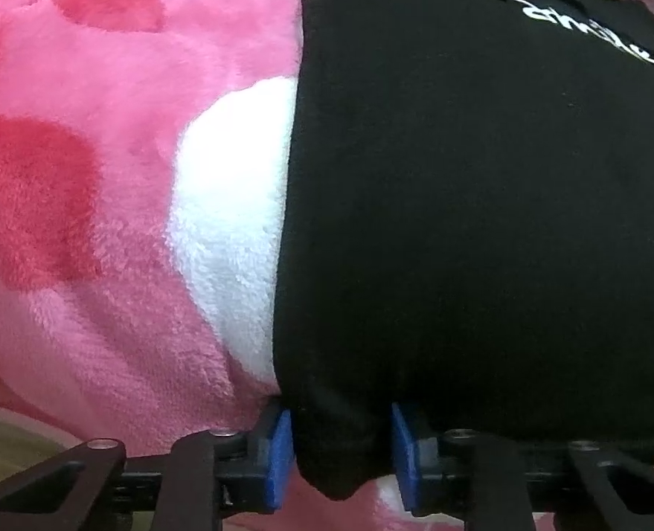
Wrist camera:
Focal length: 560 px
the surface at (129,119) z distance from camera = 13.6 cm.
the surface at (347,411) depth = 13.1 cm.
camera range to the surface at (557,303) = 14.4 cm.
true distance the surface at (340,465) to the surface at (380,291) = 4.4 cm.
